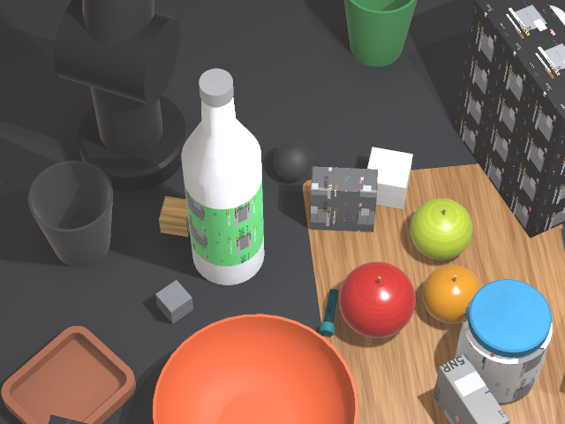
Find the distance between the box at (343, 199) and the camera. Round it. 147 cm
i need the depth for the block at (174, 216)
Round it. 150 cm
what depth is the bottle at (223, 187) at
Round it. 133 cm
